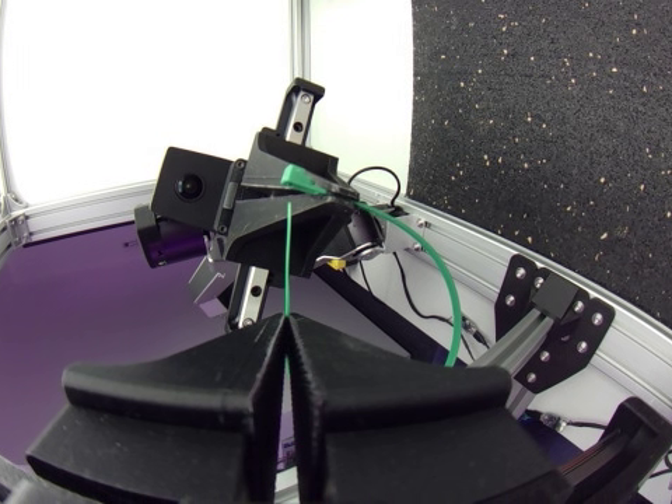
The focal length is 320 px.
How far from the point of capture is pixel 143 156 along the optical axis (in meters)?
0.589

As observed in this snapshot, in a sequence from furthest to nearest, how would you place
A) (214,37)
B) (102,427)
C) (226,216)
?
1. (214,37)
2. (226,216)
3. (102,427)

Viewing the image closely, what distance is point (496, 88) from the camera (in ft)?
1.094

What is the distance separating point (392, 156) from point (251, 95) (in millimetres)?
384

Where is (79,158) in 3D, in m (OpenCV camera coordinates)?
(-0.548, -0.199, 0.501)

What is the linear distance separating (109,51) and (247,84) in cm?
34.0

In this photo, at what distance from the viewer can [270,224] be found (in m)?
0.127

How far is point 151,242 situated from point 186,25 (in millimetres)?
611

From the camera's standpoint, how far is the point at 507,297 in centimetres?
36.5

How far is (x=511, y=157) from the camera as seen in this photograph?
0.349m

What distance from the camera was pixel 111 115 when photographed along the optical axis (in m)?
0.510

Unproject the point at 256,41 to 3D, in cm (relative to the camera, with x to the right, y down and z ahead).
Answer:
(-17.3, -50.5, 62.4)

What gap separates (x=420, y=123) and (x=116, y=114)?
610 millimetres

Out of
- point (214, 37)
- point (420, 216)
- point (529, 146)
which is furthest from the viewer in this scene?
point (214, 37)

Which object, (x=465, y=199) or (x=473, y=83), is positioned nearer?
(x=473, y=83)

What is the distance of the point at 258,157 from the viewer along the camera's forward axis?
0.147 metres

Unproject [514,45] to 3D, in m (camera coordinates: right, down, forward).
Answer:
(0.233, -0.246, 0.286)

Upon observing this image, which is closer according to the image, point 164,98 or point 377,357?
point 377,357

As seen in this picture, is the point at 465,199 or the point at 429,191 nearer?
the point at 465,199

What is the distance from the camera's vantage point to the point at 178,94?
0.579 metres

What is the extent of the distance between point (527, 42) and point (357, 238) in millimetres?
355

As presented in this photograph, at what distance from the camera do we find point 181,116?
605mm

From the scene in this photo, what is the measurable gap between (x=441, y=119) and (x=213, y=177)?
1.207 ft
